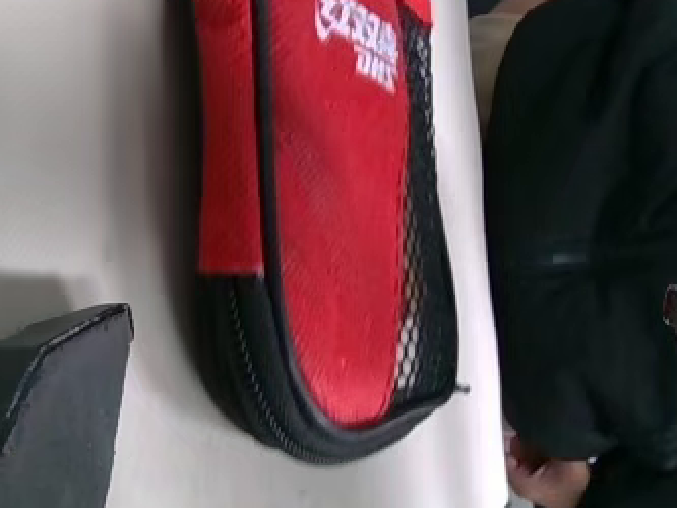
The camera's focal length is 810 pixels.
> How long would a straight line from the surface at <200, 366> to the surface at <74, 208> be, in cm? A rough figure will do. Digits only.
5
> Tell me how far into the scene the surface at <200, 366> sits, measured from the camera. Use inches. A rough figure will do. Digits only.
6
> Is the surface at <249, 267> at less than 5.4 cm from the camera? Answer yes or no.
No
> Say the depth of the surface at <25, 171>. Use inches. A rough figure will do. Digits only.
4
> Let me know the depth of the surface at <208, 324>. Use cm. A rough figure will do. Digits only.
14
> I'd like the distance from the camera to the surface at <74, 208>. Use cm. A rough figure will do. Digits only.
11
